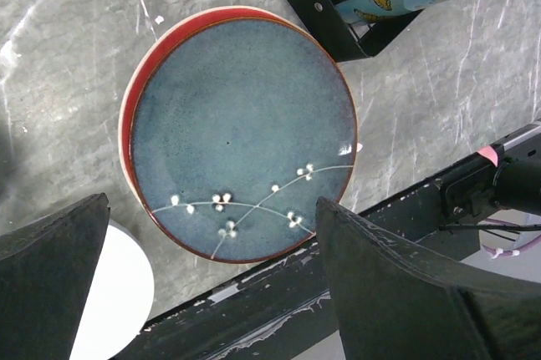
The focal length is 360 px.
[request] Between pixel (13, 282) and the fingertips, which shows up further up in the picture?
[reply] The fingertips
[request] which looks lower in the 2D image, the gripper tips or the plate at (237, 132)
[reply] The gripper tips
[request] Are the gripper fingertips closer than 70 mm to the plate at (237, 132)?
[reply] No
